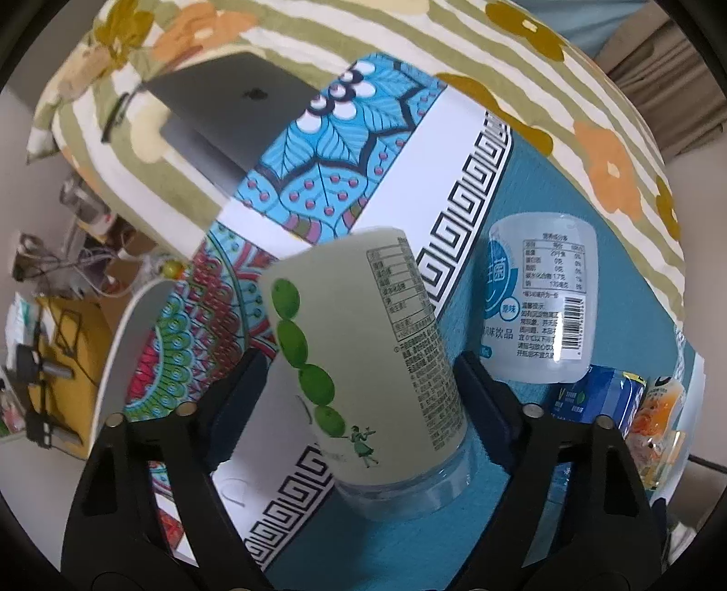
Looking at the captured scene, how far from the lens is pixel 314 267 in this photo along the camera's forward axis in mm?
82

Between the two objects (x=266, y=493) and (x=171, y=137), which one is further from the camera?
(x=171, y=137)

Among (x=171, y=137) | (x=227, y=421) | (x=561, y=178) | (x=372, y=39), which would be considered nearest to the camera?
(x=227, y=421)

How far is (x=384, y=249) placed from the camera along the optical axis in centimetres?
8.6

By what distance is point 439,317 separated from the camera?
0.479ft

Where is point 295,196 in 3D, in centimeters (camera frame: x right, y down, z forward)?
(-3.6, -4.4, 14.4)

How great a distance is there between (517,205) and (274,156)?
0.15 metres

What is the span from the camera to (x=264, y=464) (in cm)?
12.5

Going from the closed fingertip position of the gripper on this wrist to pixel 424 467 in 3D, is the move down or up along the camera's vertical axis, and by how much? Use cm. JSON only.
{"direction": "down", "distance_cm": 2.7}

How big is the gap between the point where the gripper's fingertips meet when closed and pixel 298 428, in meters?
0.06

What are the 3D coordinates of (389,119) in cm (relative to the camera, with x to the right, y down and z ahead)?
(1.7, -10.0, 15.6)

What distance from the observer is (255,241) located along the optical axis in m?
0.14

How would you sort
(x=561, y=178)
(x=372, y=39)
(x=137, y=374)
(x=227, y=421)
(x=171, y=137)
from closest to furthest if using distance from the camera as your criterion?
(x=227, y=421), (x=137, y=374), (x=561, y=178), (x=171, y=137), (x=372, y=39)

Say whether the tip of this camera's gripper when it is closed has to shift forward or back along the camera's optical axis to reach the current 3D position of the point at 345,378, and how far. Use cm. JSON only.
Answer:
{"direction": "back", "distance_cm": 5.0}

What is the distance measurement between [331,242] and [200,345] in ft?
0.33

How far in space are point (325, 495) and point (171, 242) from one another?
45.2cm

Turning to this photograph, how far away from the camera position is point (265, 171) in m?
0.14

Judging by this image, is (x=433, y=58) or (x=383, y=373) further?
(x=433, y=58)

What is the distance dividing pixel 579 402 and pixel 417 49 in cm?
58.0

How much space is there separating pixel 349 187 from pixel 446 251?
0.06 meters

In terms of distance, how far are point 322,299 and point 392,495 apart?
7.2cm

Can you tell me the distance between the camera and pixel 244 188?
0.14 meters

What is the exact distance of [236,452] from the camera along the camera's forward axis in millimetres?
124

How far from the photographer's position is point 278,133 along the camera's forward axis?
0.914ft

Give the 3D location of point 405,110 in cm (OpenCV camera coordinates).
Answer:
(2.8, -11.1, 15.8)

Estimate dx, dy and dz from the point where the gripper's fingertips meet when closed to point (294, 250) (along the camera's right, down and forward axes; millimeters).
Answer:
(-34, -49, 10)

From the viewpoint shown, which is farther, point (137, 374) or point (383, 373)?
point (137, 374)
